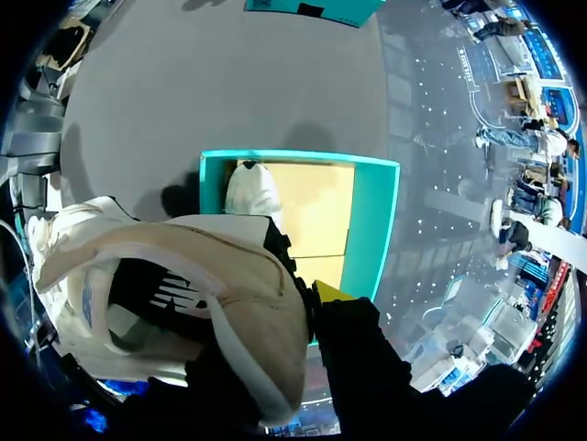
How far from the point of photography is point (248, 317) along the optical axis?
0.205ft

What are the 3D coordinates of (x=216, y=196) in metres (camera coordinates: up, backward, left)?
(0.026, -0.307, 0.136)

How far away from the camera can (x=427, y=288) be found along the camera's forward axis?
58.6 centimetres

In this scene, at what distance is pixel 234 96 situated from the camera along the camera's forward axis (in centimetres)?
33.2

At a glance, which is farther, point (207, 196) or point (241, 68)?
point (241, 68)

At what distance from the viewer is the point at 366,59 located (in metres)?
0.357

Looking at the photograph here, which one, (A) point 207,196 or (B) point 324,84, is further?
(B) point 324,84

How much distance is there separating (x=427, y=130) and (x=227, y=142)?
526 mm

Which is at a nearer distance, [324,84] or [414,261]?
[324,84]

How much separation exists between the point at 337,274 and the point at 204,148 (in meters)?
0.419

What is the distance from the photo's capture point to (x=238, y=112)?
0.342 metres

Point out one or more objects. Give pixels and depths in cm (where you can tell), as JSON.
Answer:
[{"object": "box", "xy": [371, 221], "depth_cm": 35.1}, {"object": "shoe", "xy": [230, 266]}]

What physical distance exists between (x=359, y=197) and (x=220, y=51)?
1.481 feet

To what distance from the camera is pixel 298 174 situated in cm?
38.8

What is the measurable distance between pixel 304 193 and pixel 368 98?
0.907 feet

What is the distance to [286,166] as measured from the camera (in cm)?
38.0

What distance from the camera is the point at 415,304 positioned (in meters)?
0.591

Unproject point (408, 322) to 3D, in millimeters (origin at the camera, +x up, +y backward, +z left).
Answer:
(-464, -618, -463)
